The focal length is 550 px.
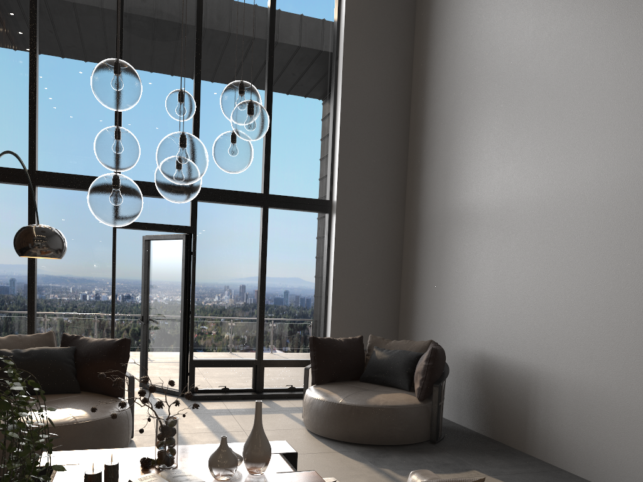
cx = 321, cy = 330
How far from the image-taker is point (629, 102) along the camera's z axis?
12.9 feet

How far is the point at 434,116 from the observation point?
6.50 m

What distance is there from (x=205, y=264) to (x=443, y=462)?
3.75m

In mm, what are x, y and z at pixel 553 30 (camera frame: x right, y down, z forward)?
(1964, -2540, 4651)

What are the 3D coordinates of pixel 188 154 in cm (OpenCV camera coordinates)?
(-60, -80, 248)

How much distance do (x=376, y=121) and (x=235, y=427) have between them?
4212 mm

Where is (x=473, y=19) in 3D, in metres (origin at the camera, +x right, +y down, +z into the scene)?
(1.59, -3.27, 5.78)

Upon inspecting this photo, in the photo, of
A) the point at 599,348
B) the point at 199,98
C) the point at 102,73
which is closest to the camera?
the point at 102,73

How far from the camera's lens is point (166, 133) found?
6.40 metres

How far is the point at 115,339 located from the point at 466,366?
3.47m

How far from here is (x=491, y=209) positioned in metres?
5.41

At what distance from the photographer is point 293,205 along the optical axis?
270 inches

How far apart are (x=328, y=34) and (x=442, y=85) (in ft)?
5.54

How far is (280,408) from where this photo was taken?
6263 millimetres

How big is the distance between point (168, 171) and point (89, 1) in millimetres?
4919

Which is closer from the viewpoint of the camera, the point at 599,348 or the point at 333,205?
the point at 599,348

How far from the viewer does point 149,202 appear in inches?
252

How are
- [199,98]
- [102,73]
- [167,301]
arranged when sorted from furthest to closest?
[167,301], [199,98], [102,73]

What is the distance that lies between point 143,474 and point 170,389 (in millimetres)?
4047

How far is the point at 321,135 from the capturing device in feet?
23.0

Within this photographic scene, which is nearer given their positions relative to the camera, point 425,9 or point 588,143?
point 588,143

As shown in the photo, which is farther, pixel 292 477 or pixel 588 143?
pixel 588 143

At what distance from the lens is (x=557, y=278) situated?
4.55 metres
